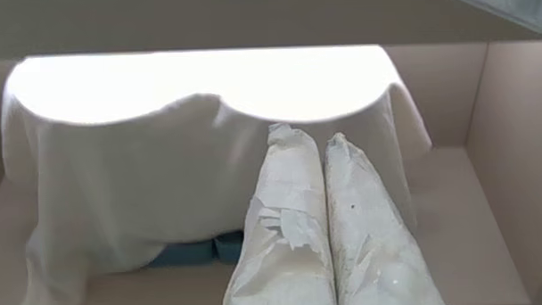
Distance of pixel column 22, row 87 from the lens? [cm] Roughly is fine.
75 centimeters
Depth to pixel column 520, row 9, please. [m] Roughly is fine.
0.26 meters
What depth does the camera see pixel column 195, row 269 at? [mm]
822 millimeters
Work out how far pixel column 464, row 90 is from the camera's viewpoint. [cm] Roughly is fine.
97 centimeters
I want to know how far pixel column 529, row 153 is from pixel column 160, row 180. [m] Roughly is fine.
0.49 meters
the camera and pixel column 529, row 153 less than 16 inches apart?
Nope
